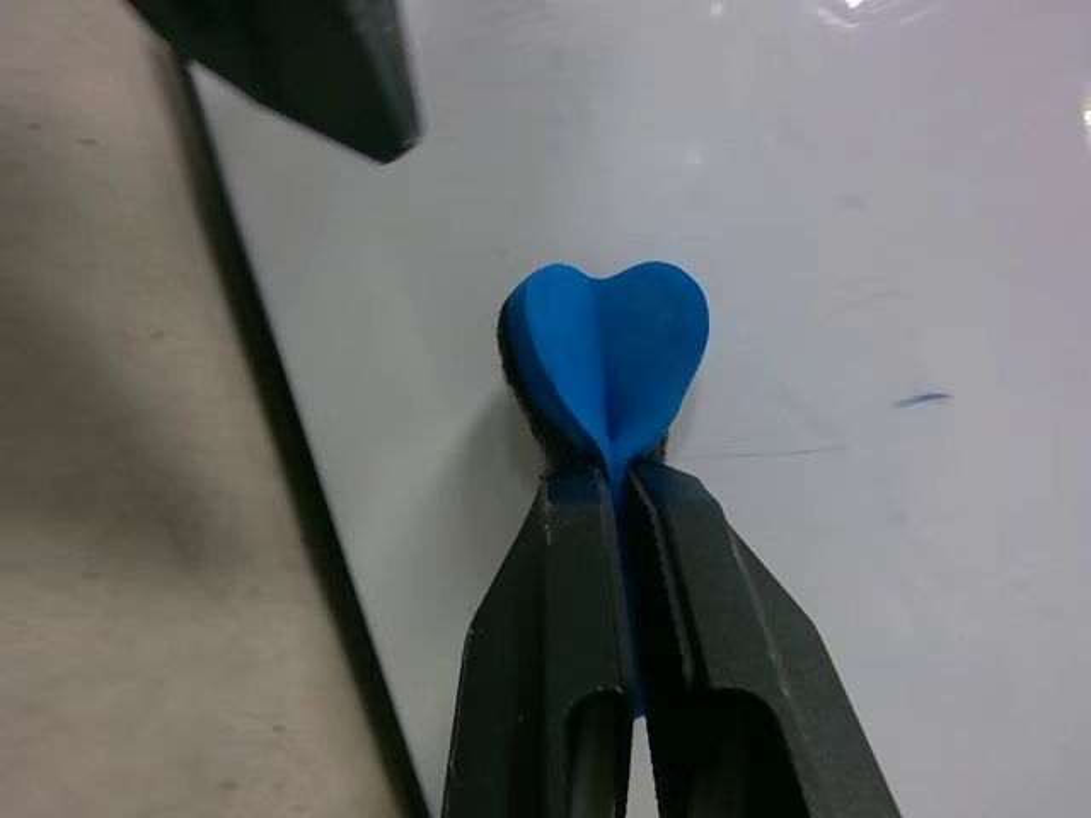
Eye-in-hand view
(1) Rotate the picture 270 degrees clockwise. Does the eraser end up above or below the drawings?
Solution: Below.
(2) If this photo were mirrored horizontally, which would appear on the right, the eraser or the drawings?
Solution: The eraser.
